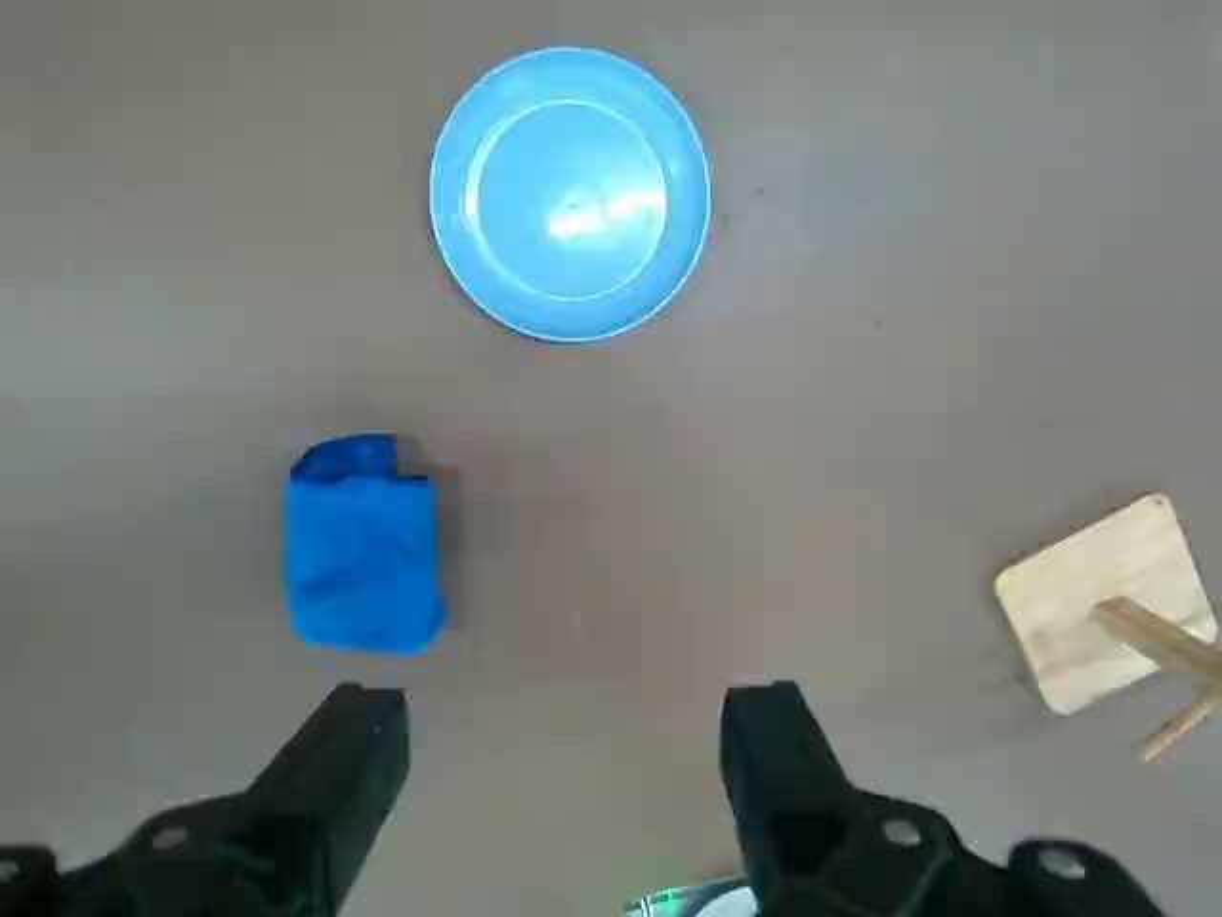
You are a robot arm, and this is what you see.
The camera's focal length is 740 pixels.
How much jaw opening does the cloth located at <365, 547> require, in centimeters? about 11.7 cm
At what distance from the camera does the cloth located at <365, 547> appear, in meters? about 0.562 m
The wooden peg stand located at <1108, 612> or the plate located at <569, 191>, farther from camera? the wooden peg stand
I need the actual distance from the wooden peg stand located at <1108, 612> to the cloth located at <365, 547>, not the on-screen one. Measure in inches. about 24.1 in
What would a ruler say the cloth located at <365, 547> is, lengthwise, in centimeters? about 17.0 cm
